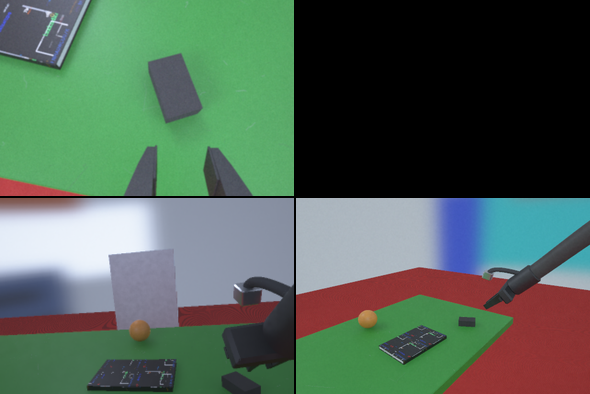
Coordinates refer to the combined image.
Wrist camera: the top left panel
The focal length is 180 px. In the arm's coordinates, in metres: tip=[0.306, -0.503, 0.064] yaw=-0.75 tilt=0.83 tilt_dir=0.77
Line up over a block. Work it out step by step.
Block: at (174, 87)
Going straight down, the gripper lands at: (168, 159)
Gap right in the image ≈ 0.004 m
Gap up in the image ≈ 0.066 m
Image right, in the arm's axes = (cos(yaw), sin(yaw)) = (cos(-0.75), sin(-0.75)) = (0.732, -0.682)
Image up, in the arm's axes = (-sin(yaw), cos(yaw)) = (0.682, 0.732)
Move = gap right × image right + gap up × image up = 0.004 × (0.732, -0.682) + 0.066 × (0.682, 0.732) = (0.048, 0.046) m
Goal = tip + move = (0.306, -0.503) + (0.048, 0.046) = (0.354, -0.457) m
Distance to move = √(0.048² + 0.046²) = 0.066 m
Lined up already (within 0.02 m)? 0.066 ≥ 0.02, so no
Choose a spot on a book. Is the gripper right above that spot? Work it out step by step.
Book: at (38, 11)
Going straight down, the gripper lands at: (168, 159)
Gap right in the image ≈ -0.149 m
Gap up in the image ≈ 0.160 m
Image right, in the arm's axes = (cos(yaw), sin(yaw)) = (cos(-0.75), sin(-0.75)) = (0.732, -0.682)
Image up, in the arm's axes = (-sin(yaw), cos(yaw)) = (0.682, 0.732)
Move = gap right × image right + gap up × image up = -0.149 × (0.732, -0.682) + 0.160 × (0.682, 0.732) = (0.000, 0.219) m
Goal = tip + move = (0.306, -0.503) + (0.000, 0.219) = (0.306, -0.284) m
Distance to move = √(0.000² + 0.219²) = 0.219 m
Lined up (within 0.02 m)? 0.219 ≥ 0.02, so no
